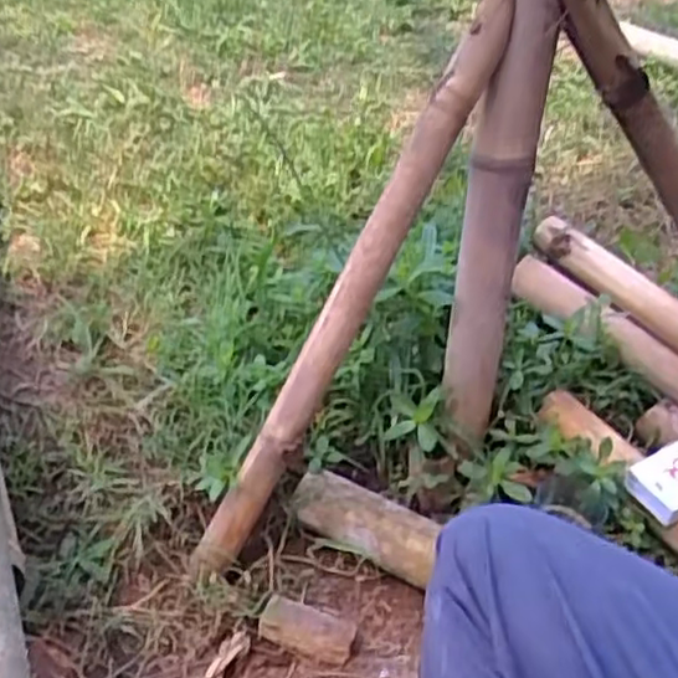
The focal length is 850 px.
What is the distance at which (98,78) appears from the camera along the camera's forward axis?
157.1 centimetres

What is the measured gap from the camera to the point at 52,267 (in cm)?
109.7

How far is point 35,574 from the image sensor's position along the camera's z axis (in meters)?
0.791

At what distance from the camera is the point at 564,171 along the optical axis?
53.22 inches

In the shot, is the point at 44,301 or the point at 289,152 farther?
the point at 289,152

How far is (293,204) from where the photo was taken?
3.967 feet

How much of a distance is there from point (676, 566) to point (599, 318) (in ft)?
0.899

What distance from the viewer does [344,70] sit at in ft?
5.268

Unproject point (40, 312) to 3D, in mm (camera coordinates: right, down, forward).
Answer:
(-364, -32, 1032)

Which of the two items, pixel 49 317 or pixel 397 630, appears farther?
pixel 49 317

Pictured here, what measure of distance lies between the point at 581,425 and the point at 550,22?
1.416 feet

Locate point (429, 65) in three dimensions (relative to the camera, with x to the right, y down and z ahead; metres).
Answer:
(0.169, -0.512, 1.629)

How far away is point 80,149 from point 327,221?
0.416 metres

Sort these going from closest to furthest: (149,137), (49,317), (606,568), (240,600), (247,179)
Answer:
(606,568)
(240,600)
(49,317)
(247,179)
(149,137)

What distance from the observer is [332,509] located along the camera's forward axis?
83.9cm

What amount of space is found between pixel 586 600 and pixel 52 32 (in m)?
1.629

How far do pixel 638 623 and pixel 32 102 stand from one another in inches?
51.55

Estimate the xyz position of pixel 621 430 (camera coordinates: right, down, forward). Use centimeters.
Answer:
(32.5, 10.6, 97.0)

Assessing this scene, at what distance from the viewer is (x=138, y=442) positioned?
2.937 feet

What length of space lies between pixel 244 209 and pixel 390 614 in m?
0.614

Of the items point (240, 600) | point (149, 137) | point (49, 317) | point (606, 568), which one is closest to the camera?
point (606, 568)

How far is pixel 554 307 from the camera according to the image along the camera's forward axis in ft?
3.410

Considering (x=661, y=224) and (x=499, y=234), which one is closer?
(x=499, y=234)
